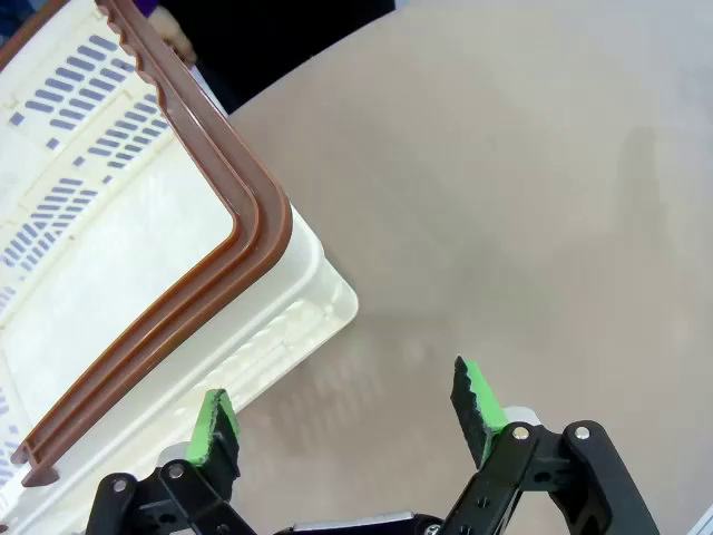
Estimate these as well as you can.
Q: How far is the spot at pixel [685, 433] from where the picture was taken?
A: 25.4 centimetres.
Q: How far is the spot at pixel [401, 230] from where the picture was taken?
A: 31.7 centimetres.
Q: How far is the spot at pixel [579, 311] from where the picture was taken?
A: 28.9 centimetres.
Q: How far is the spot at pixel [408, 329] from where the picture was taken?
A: 30.2 centimetres.
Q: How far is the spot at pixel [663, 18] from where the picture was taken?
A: 33.5 centimetres.
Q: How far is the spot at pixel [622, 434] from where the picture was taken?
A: 26.5 centimetres.
